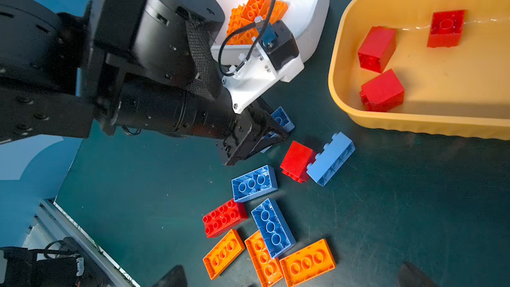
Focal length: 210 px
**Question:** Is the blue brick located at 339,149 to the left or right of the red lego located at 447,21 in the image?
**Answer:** left

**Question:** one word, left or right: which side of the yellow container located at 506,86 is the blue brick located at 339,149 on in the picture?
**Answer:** left

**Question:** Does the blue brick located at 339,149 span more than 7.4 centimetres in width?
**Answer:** no

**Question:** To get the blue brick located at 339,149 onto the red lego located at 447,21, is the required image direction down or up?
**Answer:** up

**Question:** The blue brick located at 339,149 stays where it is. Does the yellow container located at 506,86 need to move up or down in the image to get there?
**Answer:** down

